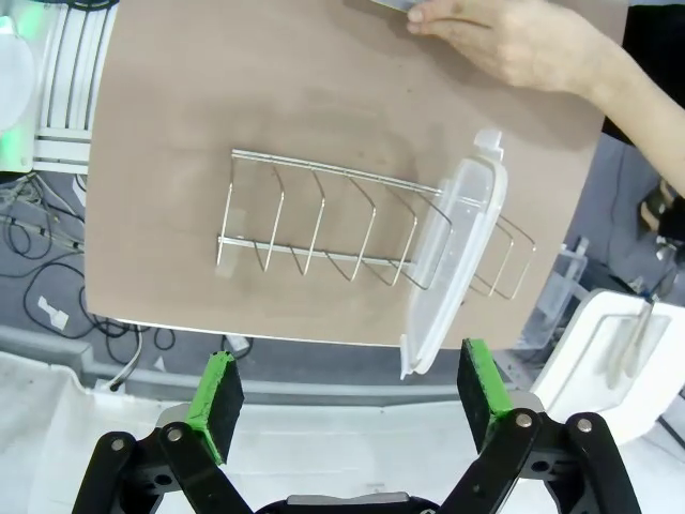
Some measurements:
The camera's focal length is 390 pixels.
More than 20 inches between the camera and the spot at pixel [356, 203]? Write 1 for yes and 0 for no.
0
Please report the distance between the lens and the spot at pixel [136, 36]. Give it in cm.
That's 27 centimetres.
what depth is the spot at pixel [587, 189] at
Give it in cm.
Close to 168 centimetres.
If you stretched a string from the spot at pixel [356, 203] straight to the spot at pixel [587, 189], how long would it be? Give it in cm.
Close to 179 centimetres.
